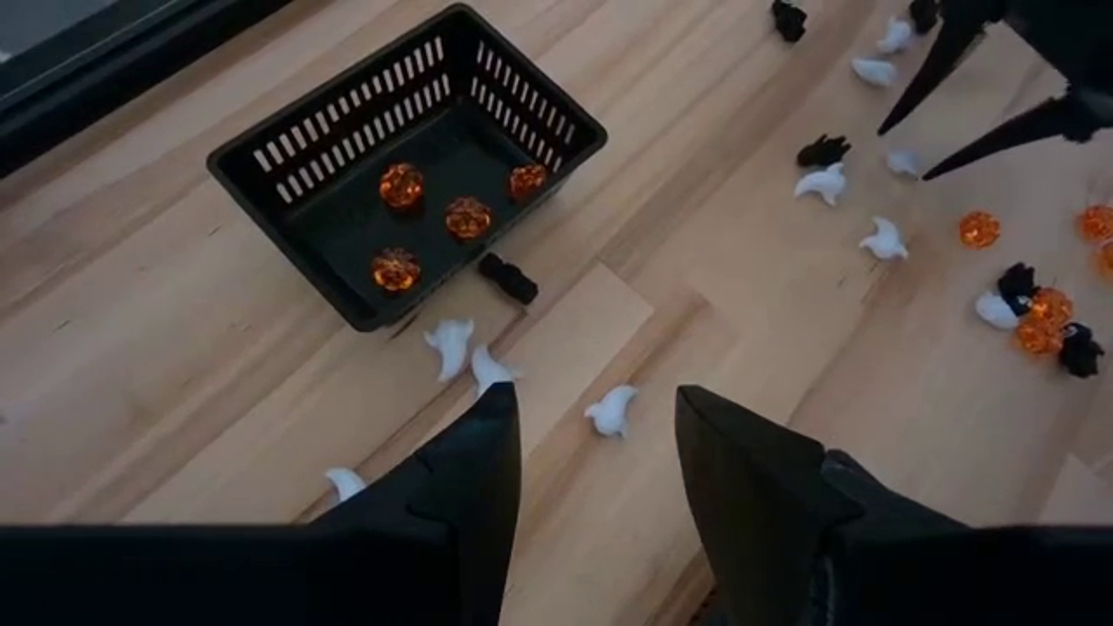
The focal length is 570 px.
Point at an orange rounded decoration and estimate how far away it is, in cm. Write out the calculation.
Pixel: (400, 183)
Edge pixels: (401, 164), (401, 209)
Span in pixels = 209 - 164 = 45 px
True span ≈ 2.5 cm
Distance = focal length * true span / span in pixels = 570 * 2.5 / 45 = 31.7 cm
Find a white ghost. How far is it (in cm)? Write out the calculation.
Pixel: (446, 339)
Edge pixels: (449, 320), (449, 378)
Span in pixels = 378 - 320 = 58 px
True span ≈ 2.9 cm
Distance = focal length * true span / span in pixels = 570 * 2.9 / 58 = 28.5 cm
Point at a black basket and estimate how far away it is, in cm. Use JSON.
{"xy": [446, 105], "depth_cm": 33.5}
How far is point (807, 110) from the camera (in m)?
0.380
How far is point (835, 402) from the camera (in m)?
0.314
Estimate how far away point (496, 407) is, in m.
0.093
